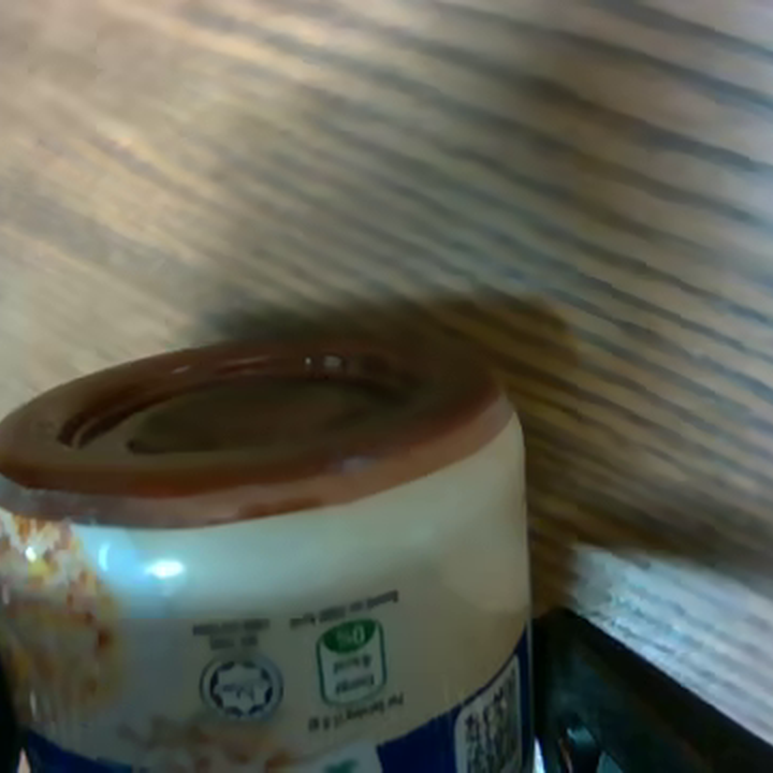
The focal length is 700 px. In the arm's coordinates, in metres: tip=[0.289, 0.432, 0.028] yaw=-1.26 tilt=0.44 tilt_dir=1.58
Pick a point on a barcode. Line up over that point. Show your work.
Barcode: at (494, 709)
Spot straight below the gripper: (376, 526)
Offset right in the image: about 0.028 m
Offset up in the image: about 0.006 m, ignoring height (the point only appears below the landing spot because of the viewpoint)
Image right, in the arm's axes = (cos(yaw), sin(yaw)) = (cos(-1.26), sin(-1.26)) = (0.306, -0.952)
Image up, in the arm's axes = (-sin(yaw), cos(yaw)) = (0.952, 0.306)
Move = offset right * image right + offset up * image up = 0.028 * (0.306, -0.952) + 0.006 * (0.952, 0.306) = (0.014, -0.025) m
Target = tip + move = (0.289, 0.432) + (0.014, -0.025) = (0.303, 0.407) m
Distance to move = sqrt(0.014^2 + (-0.025)^2) = 0.029 m
Lined up before the move (within 0.02 m)? 0.029 >= 0.02, so no
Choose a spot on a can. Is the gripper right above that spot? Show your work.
Can: at (258, 561)
Spot straight below the gripper: (376, 526)
Offset right in the image: about 0.008 m, ignoring height (the point only appears left of the landing spot because of the viewpoint)
Offset up in the image: about 0.028 m, ignoring height (the point only appears below the landing spot because of the viewpoint)
Image right, in the arm's axes = (cos(yaw), sin(yaw)) = (cos(-1.26), sin(-1.26)) = (0.306, -0.952)
Image up, in the arm's axes = (-sin(yaw), cos(yaw)) = (0.952, 0.306)
Move = offset right * image right + offset up * image up = 0.008 * (0.306, -0.952) + 0.028 * (0.952, 0.306) = (0.029, 0.001) m
Target = tip + move = (0.289, 0.432) + (0.029, 0.001) = (0.318, 0.433) m
Distance to move = sqrt(0.029^2 + 0.001^2) = 0.029 m
Lined up (within 0.02 m)? 0.029 >= 0.02, so no
